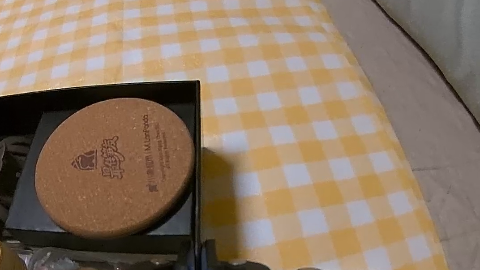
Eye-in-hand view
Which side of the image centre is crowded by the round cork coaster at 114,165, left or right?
left
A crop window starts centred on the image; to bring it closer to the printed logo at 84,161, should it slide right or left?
left
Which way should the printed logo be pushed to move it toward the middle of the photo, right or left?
right
